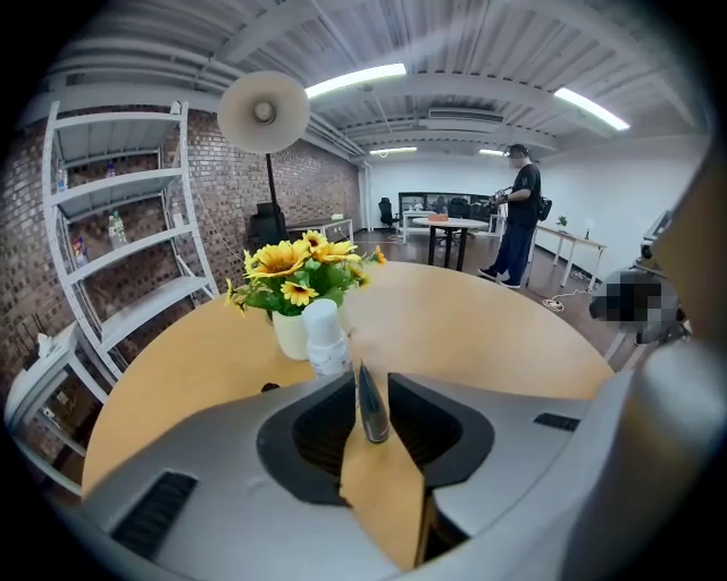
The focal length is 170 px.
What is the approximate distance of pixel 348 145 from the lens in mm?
3653

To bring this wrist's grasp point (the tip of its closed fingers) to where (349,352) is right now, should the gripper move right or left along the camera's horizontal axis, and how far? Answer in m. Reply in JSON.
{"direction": "left", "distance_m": 0.024}

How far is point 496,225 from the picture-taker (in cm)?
463.9

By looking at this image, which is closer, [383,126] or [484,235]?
[383,126]

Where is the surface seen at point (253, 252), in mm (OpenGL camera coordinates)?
(-1580, 446, -2112)

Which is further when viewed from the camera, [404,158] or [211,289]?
[404,158]

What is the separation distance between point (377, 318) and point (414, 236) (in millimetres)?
4938

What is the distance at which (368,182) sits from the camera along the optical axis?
5.115 m

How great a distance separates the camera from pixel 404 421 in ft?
0.257

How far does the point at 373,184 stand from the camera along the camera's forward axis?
5116 millimetres

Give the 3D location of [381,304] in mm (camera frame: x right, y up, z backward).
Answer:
(31, -46, -386)

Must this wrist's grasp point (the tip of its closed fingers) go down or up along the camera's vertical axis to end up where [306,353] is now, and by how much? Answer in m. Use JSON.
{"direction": "down", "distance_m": 0.052}

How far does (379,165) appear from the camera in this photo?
4.788m

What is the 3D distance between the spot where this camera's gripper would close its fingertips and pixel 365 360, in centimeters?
15.4

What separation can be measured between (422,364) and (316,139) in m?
4.310

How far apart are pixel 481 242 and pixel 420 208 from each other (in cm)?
211.3

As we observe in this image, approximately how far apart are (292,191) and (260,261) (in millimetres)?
3176

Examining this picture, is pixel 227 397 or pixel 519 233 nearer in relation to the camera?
pixel 227 397

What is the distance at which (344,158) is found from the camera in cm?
422.1

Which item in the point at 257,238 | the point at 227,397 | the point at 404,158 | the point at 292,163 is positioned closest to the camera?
the point at 227,397

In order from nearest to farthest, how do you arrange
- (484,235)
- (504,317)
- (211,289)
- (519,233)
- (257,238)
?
(504,317) < (211,289) < (519,233) < (257,238) < (484,235)

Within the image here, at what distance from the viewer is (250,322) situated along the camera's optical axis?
339 mm

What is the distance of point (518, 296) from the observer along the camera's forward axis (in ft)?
1.206

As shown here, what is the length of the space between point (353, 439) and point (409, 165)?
6015mm

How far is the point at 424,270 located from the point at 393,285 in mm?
153

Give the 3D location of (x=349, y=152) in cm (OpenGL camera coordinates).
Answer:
(-53.0, 385.0, -425.7)

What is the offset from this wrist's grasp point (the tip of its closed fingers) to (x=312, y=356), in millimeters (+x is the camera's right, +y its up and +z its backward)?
(-54, -8, -25)
